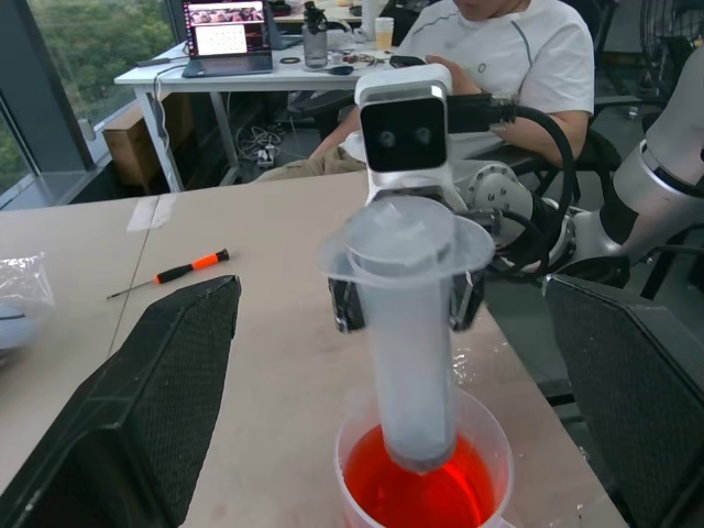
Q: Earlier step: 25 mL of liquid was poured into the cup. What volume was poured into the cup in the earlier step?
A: 25 mL
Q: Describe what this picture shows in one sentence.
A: A robot arm holds a large translucent plastic syringe over a clear cup of red liquid on a table, while a person in a white shirt sits in the background.
Q: Tell me how far into the scene the seated person seen at (x=495, y=55) sits, measured from the camera. (Unit: inches) No need to be exact. Digits only.
A: 38
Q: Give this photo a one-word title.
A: Robotics
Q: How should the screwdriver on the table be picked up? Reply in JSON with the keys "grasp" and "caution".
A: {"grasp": "Close the gripper around the handle", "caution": "Keep the metal tip pointed away from people"}
